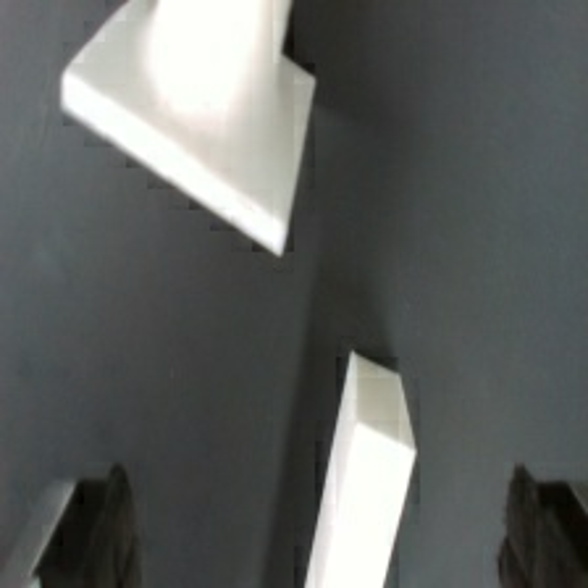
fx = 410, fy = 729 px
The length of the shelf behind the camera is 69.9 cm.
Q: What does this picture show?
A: Two white, angular objects sit on a dark grey surface, with dark gripper fingers showing at the bottom corners.
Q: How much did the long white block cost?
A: Can't tell from the photo.
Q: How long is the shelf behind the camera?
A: 69.9 cm
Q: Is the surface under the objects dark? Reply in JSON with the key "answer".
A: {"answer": "yes"}
Q: Of the spot at pixel (258,145) and the narrow white bar located at (368,486), which is a longer way from the camera?
A: The narrow white bar located at (368,486), it's more distant.
